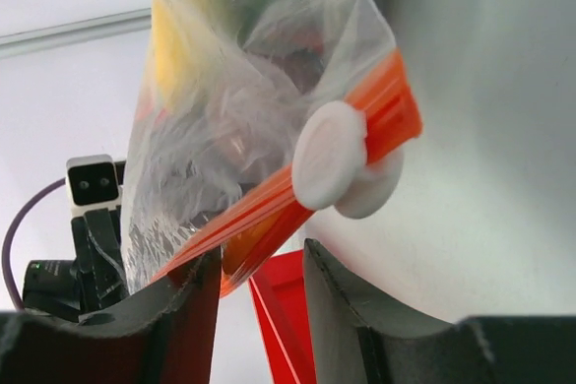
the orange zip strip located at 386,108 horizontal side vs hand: Right.
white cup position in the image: Not in frame.
